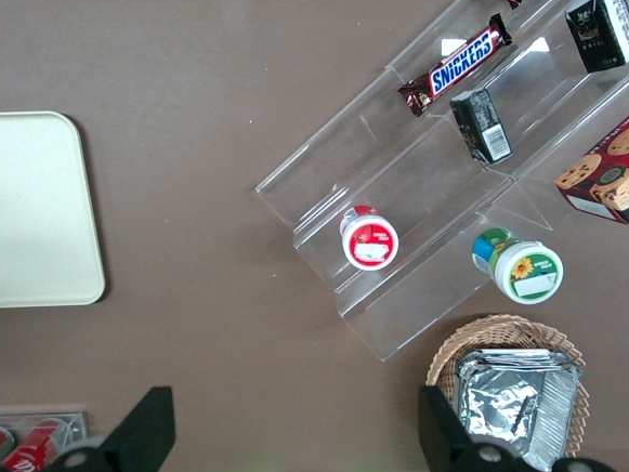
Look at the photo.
the surface at (x=490, y=463) camera depth (mm): 95
sensor-to-surface at (x=522, y=358) distance (mm): 578
distance from camera to the surface at (x=493, y=197) (mm): 525
the surface at (x=358, y=166) depth from viewpoint (mm): 568
the surface at (x=459, y=195) depth from viewpoint (mm): 579
